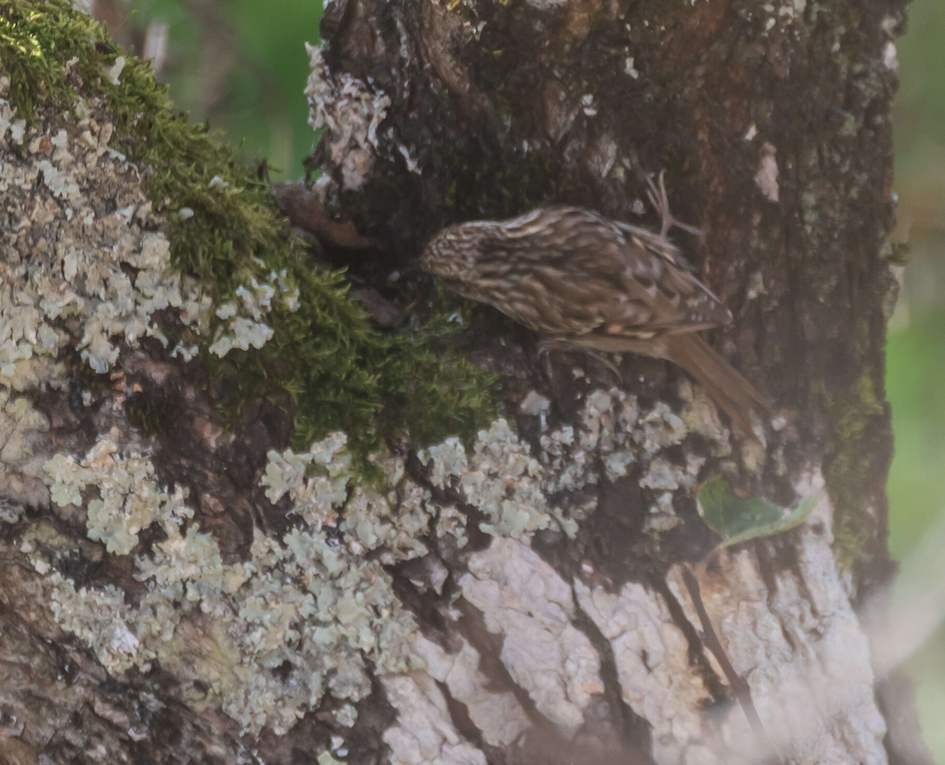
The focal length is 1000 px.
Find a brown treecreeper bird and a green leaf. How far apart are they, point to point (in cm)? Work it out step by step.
Brown treecreeper bird: pixel (597, 290), depth ≈ 32.9 cm
Green leaf: pixel (745, 513), depth ≈ 30.8 cm
Gap across the image ≈ 8.3 cm
Depth gap = 32.9 - 30.8 = 2.1 cm
Distance = √(gap across the image² + depth gap²) = √(8.3² + 2.1²) = 8.6 cm
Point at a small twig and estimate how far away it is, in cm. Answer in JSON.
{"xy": [726, 662], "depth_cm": 30.0}
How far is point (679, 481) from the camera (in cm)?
30.4
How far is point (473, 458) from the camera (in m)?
0.293
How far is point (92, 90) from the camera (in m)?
0.263
